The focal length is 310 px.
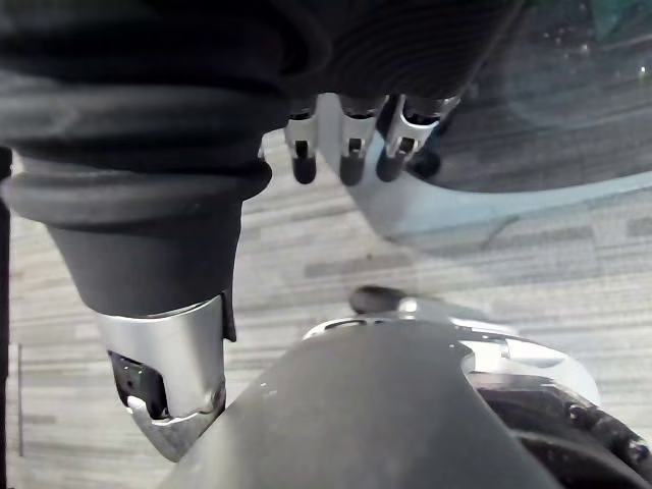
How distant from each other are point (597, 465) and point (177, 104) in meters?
0.116

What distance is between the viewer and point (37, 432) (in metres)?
0.810

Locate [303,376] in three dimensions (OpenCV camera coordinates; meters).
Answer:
(-0.004, 0.034, 0.088)

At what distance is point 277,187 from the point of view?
67.6cm

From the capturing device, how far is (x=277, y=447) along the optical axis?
0.219 ft

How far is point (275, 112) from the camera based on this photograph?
0.186 feet

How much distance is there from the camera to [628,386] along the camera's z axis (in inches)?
17.72

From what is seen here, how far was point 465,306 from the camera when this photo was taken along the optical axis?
20.94 inches

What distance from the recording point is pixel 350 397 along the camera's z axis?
73 mm

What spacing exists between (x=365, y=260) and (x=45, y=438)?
965mm

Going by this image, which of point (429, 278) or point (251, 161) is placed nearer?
point (251, 161)

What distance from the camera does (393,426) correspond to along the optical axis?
6.8 cm

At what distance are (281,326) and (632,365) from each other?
574 mm

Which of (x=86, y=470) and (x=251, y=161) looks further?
(x=86, y=470)

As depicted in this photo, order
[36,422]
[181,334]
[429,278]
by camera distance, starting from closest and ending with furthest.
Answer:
[181,334], [429,278], [36,422]

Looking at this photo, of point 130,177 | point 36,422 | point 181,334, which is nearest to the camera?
point 130,177

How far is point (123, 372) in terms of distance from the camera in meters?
0.079

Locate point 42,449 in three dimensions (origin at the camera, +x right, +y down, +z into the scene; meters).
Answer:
(-0.733, 0.516, 0.798)

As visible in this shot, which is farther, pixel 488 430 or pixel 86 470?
pixel 86 470

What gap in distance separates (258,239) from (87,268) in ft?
2.028

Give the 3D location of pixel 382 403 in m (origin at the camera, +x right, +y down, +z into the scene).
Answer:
(0.015, 0.035, 0.073)

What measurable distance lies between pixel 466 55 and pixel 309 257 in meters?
0.584
